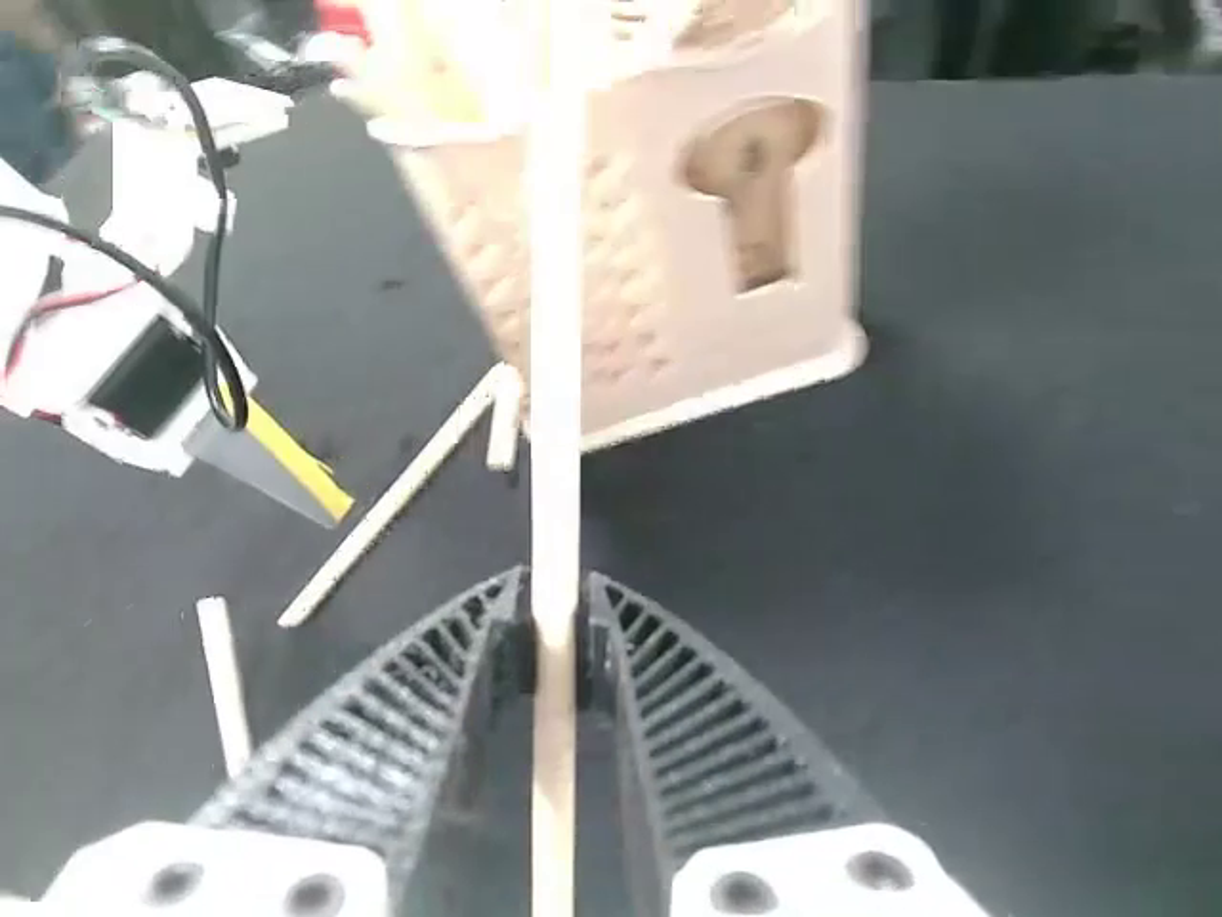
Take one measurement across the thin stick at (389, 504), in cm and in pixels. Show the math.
Actual span ≈ 13.4 cm
Edges: (285, 627), (495, 382)
Apparent span = √((495 - 285)² + (627 - 382)²) = 323 px
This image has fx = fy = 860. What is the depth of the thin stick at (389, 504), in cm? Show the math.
Distance from the camera = focal length × actual span / apparent span = 860 × 13.4 / 323 = 35.7 cm
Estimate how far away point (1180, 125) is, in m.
0.36
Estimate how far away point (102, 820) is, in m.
0.32
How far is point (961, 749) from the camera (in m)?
0.25
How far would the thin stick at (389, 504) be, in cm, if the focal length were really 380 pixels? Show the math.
Distance from the camera = focal length × actual span / apparent span = 380 × 13.4 / 323 = 15.8 cm
